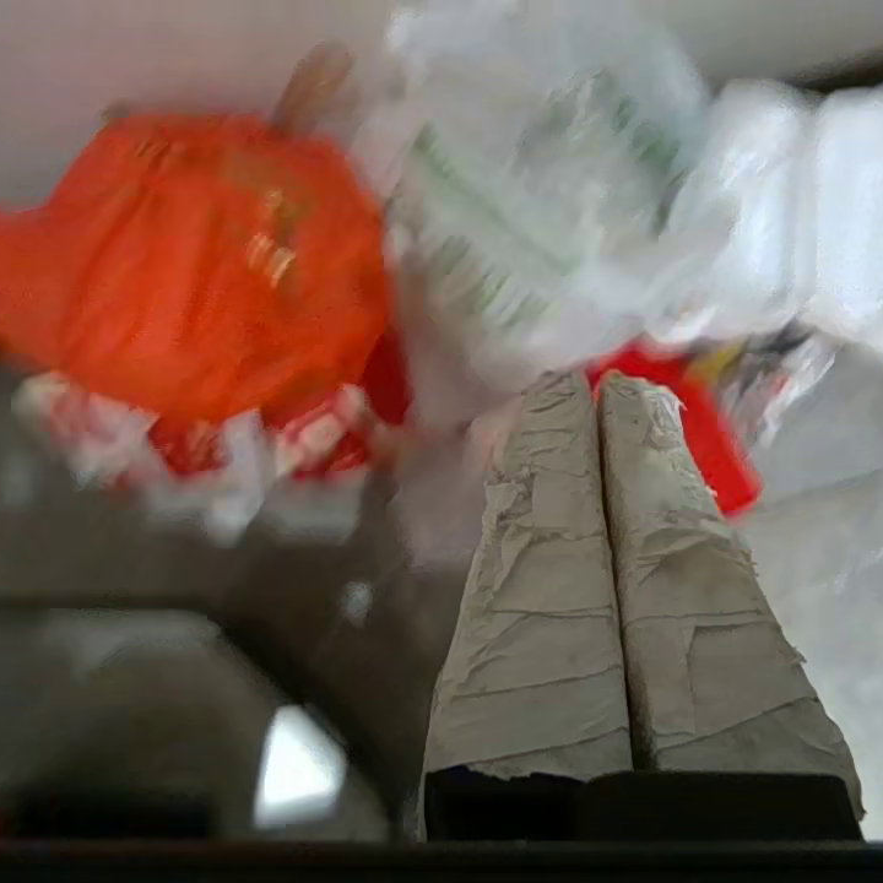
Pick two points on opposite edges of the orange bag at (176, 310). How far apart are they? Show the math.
Actual span ≈ 18.7 cm
Edge pixels: (175, 419), (180, 115)
Span in the image = √((180 − 175)² + (419 − 115)²) = 304 px
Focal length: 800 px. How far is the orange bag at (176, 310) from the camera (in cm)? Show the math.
Distance from the camera = focal length × actual span ÷ span in the image = 800 × 18.7 ÷ 304 = 49.2 cm
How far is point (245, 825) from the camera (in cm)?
45.0
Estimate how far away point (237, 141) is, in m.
0.48
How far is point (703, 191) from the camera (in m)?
0.63
